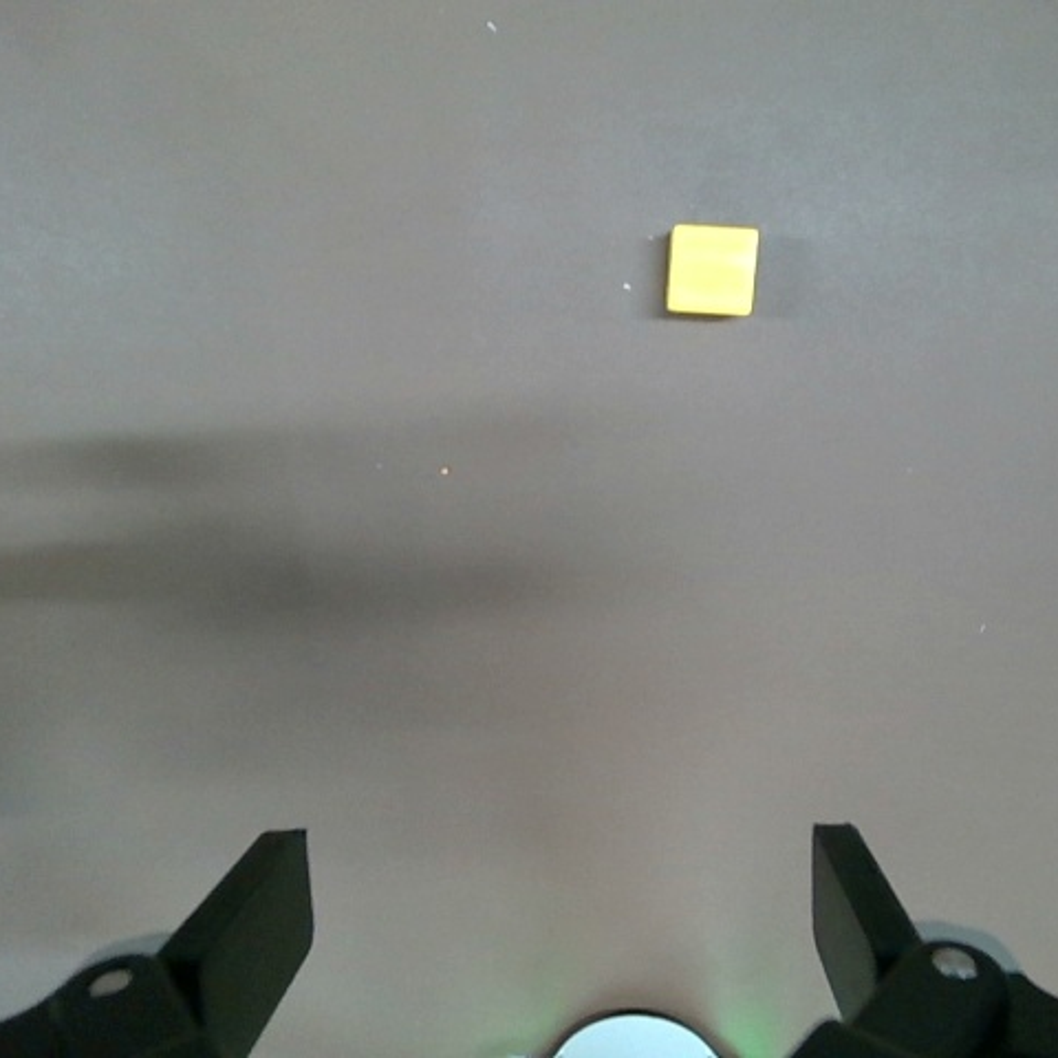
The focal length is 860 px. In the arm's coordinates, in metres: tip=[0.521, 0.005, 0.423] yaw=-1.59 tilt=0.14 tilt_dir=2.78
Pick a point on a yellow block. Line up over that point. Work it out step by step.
Yellow block: at (713, 258)
Going straight down, the gripper lands at: (624, 466)
Offset right in the image ≈ 0.055 m
Offset up in the image ≈ 0.131 m
Image right, in the arm's axes = (cos(yaw), sin(yaw)) = (cos(-1.59), sin(-1.59)) = (-0.019, -1.000)
Image up, in the arm's axes = (-sin(yaw), cos(yaw)) = (1.000, -0.019)
Move = offset right × image right + offset up × image up = 0.055 × (-0.019, -1.000) + 0.131 × (1.000, -0.019) = (0.130, -0.057) m
New position = tip + move = (0.521, 0.005) + (0.130, -0.057) = (0.651, -0.052) m
Length of the move = √(0.130² + (-0.057)²) = 0.142 m
Already lined up (within 0.02 m)? 0.142 ≥ 0.02, so no
